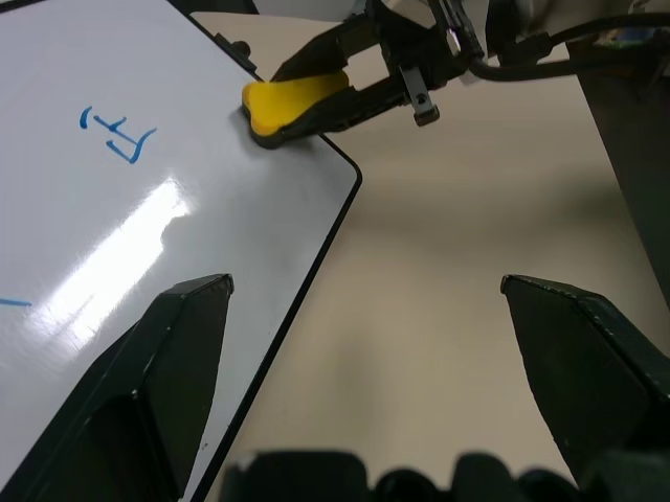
the boxy sign seen at (118, 130) depth from viewpoint (metres) = 0.208
proximity winner the point at (227, 294) vs the point at (108, 128) = point at (227, 294)
sensor-to-point at (126, 95) distance (metres) = 0.221
the point at (265, 150) distance from lens (metres) = 0.262
viewer distance to the point at (541, 372) (metres) = 0.085
